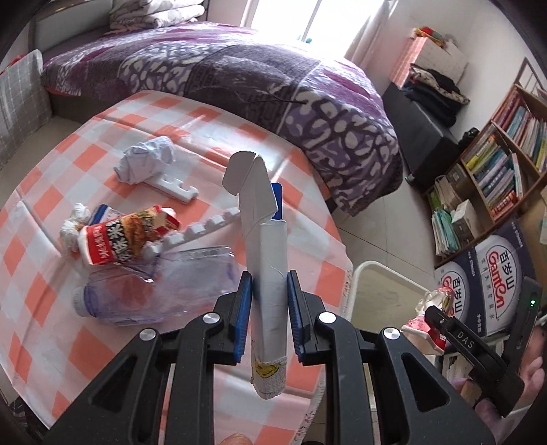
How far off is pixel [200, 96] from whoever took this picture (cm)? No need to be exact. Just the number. 42
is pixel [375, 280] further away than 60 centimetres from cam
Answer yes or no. No.
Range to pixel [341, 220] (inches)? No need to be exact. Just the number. 28
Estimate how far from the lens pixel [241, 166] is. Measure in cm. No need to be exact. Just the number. 13
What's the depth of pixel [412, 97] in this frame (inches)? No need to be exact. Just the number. 43
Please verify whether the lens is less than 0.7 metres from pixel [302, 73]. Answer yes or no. Yes.
